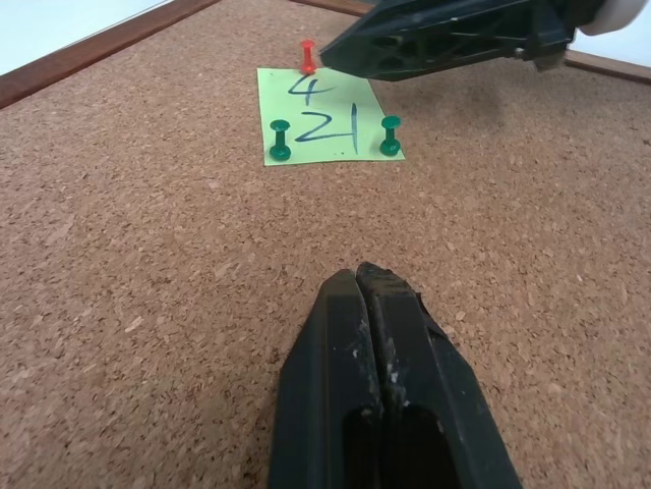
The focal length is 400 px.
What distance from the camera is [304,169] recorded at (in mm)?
140

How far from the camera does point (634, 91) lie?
0.653ft

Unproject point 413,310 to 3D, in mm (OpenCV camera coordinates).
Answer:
(17, 12, 75)

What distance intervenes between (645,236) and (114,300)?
161 millimetres

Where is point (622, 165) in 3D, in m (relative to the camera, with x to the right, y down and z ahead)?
(0.117, -0.032, 0.155)

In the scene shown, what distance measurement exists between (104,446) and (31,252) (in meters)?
0.060

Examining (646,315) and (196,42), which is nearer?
(646,315)

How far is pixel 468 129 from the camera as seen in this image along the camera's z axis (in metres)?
0.165

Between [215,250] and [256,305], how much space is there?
0.073ft

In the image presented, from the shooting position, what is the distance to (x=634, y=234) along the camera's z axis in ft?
0.424

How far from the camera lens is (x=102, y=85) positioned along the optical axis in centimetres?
16.8

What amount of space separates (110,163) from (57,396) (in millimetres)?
80

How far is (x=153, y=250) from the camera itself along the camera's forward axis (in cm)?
11.1

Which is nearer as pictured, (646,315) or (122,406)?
(122,406)

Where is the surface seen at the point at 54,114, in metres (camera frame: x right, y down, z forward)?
(-0.104, -0.051, 0.151)

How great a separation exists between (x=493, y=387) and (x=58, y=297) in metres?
0.107

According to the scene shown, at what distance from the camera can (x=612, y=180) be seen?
0.486 ft

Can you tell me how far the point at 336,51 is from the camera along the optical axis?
0.542 ft

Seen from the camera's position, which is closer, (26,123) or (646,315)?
(646,315)

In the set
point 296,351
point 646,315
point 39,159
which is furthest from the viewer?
point 39,159

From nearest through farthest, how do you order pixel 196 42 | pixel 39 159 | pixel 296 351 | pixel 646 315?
pixel 296 351
pixel 646 315
pixel 39 159
pixel 196 42

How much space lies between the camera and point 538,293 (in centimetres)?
11.1
